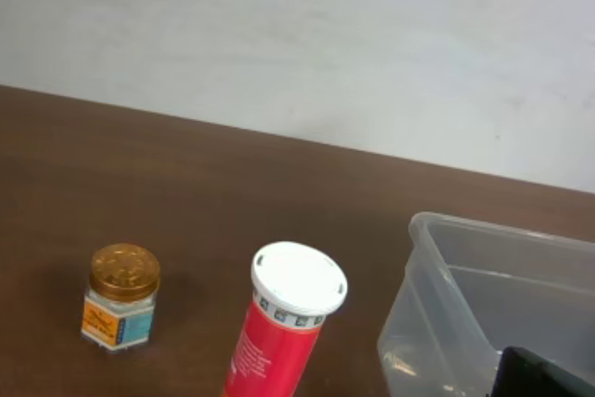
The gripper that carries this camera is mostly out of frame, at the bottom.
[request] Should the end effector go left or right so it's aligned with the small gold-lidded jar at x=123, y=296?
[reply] left
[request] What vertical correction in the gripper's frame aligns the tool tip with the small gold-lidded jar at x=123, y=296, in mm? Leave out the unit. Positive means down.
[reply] +109
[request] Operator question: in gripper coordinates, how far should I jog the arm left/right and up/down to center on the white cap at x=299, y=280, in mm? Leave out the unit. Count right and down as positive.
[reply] +22, +34
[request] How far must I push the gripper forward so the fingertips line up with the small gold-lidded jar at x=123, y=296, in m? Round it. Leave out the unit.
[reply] 0.17
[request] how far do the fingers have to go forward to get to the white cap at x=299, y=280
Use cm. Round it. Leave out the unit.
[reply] 8
